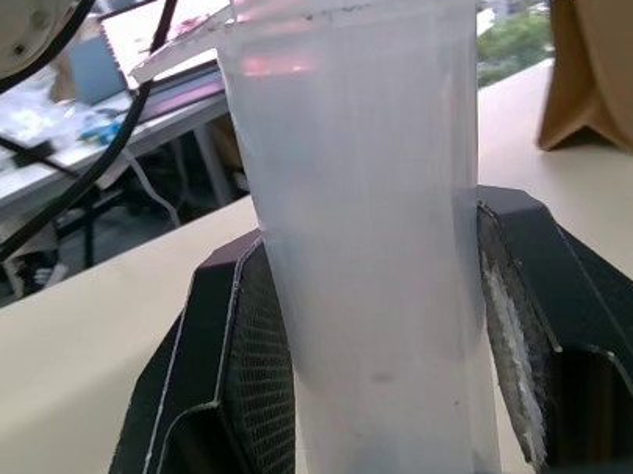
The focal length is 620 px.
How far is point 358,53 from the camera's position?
0.078 metres

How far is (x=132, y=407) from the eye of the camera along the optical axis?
6.6 cm

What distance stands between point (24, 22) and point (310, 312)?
0.160 meters

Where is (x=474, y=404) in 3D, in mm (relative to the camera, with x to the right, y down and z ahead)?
(25, 27, 100)

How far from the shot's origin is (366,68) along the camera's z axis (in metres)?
0.078

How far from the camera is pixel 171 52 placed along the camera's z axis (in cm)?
7.7

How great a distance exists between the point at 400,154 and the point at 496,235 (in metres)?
0.017

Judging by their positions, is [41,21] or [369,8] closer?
[369,8]

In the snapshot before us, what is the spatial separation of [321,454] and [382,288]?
0.103 feet

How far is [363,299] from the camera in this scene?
0.088 metres

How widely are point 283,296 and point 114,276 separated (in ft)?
1.739

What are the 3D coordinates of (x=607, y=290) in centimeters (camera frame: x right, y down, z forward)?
(3.2, 0.6, 6.7)

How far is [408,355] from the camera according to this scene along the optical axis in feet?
0.301

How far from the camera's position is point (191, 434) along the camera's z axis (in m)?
0.063

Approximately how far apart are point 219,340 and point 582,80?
485 millimetres

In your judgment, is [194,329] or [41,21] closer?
[194,329]

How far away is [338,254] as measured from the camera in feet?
0.284

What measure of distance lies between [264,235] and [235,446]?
0.115ft

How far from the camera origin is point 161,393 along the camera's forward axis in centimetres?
6.6

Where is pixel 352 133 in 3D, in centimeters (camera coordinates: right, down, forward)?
(0.5, -1.4, 8.1)

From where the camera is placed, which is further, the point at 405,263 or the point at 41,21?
the point at 41,21
